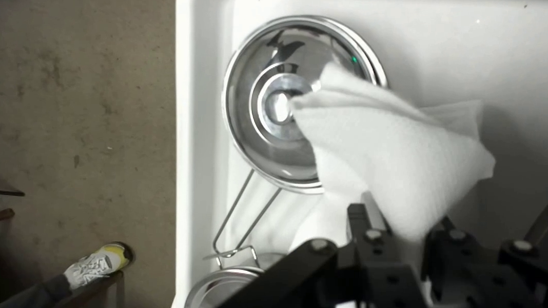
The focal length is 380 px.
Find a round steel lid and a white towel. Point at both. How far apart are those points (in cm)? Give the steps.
Round steel lid: at (281, 58), depth: about 20.5 cm
White towel: at (399, 151), depth: about 14.4 cm
Difference across the image: about 7.5 cm
Depth difference = 20.5 - 14.4 = 6.1 cm
Distance = sqrt(difference across the image^2 + depth difference^2) = sqrt(7.5^2 + 6.1^2) = 9.7 cm
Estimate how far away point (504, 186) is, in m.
0.210
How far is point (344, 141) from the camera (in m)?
0.159
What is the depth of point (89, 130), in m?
1.421
